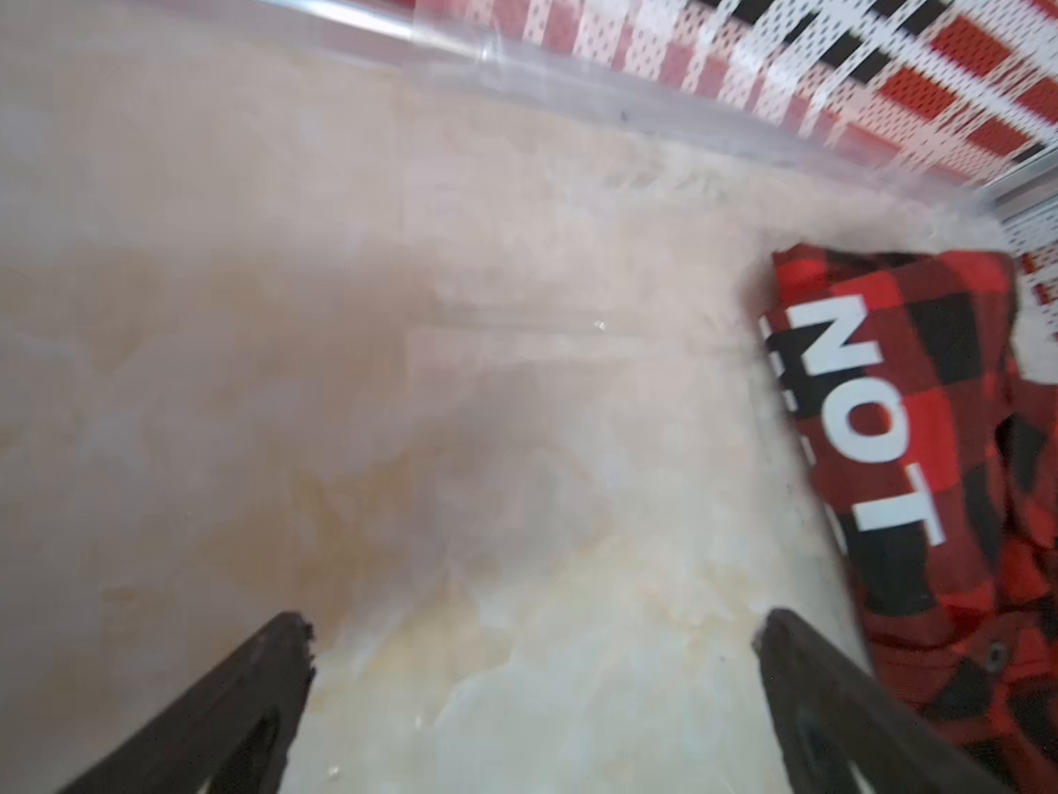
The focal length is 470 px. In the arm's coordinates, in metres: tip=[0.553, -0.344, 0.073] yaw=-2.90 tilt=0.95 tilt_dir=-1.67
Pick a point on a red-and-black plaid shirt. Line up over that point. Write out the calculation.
Red-and-black plaid shirt: pixel (1023, 649)
Going straight down, the gripper lands at: (452, 618)
Gap right in the image ≈ 0.247 m
Gap up in the image ≈ -0.018 m
Image right, in the arm's axes = (cos(yaw), sin(yaw)) = (cos(-2.90), sin(-2.90)) = (-0.971, -0.239)
Image up, in the arm's axes = (-sin(yaw), cos(yaw)) = (0.239, -0.971)
Move = gap right · image right + gap up · image up = 0.247 · (-0.971, -0.239) + (-0.018) · (0.239, -0.971) = (-0.244, -0.042) m
New position = tip + move = (0.553, -0.344) + (-0.244, -0.042) = (0.309, -0.386) m
Distance to move = √((-0.244)² + (-0.042)²) = 0.248 m
Lined up already (within 0.02 m)? 0.248 ≥ 0.02, so no
